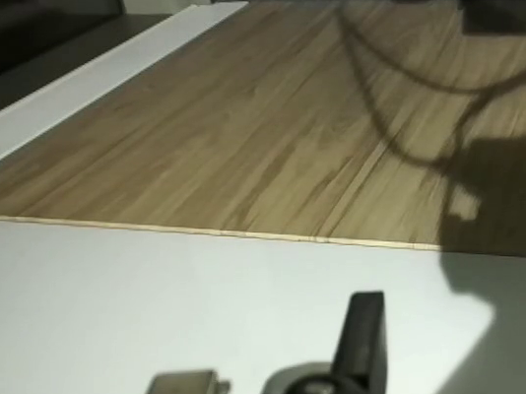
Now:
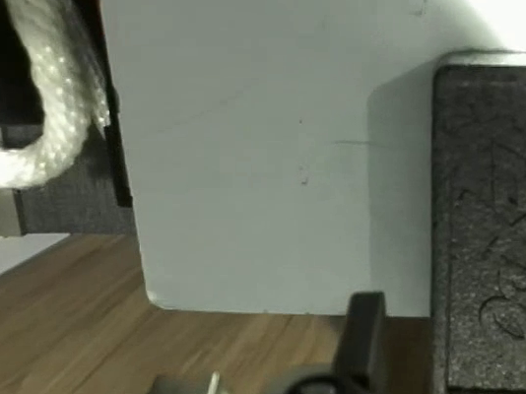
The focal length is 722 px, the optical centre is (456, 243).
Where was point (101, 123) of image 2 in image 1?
out of view
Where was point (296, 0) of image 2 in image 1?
out of view
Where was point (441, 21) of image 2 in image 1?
out of view
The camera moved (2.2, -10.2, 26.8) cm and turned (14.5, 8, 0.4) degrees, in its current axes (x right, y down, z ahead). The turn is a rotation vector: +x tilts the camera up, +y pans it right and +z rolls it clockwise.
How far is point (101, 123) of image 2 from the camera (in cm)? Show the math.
In image 1: out of view, so can't triangulate
Depth ≈ 29.0 cm
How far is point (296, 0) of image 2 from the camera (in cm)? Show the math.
In image 1: out of view, so can't triangulate
Depth ≈ 24.6 cm
